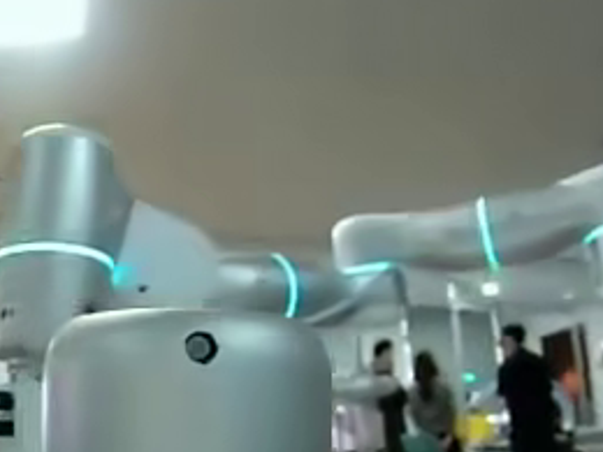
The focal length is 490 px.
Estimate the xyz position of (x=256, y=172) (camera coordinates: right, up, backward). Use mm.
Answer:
(-286, 354, -3236)

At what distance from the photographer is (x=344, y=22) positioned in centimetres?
211.3

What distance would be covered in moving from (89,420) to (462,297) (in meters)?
5.410

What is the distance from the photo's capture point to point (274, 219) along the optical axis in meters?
3.880

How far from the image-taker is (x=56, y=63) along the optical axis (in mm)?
2002

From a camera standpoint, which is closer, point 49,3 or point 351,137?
point 49,3

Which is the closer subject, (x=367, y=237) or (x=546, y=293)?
(x=367, y=237)

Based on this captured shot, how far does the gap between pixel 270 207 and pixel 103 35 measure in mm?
2000

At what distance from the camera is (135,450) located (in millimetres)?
61

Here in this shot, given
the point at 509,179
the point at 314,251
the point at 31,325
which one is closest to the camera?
the point at 31,325

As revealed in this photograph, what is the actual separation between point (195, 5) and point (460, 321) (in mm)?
4196

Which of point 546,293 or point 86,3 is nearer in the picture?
point 86,3

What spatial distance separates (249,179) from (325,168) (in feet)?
1.691

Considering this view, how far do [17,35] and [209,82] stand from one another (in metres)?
0.969

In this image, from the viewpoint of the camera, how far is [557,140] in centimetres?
309.1

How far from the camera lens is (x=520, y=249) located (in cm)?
63.4

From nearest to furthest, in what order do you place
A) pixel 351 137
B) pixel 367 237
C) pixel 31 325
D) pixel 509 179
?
pixel 31 325, pixel 367 237, pixel 351 137, pixel 509 179

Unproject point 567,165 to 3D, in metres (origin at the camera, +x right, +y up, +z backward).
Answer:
(2.066, 0.585, -3.425)

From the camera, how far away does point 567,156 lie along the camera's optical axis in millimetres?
3299

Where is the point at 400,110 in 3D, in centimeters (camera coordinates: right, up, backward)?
(57.9, 68.3, -276.2)

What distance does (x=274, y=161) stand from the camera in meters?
3.136

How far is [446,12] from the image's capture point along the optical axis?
207.7cm

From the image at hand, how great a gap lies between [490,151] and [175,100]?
2.078 meters
